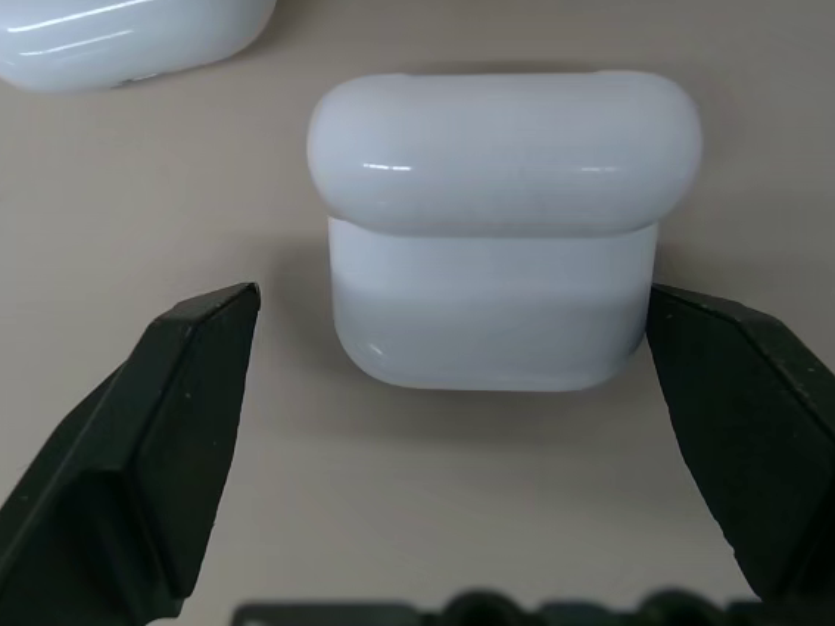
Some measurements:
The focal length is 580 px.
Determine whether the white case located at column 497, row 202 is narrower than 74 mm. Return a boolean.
True
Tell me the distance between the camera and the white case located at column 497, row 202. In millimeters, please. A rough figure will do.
75
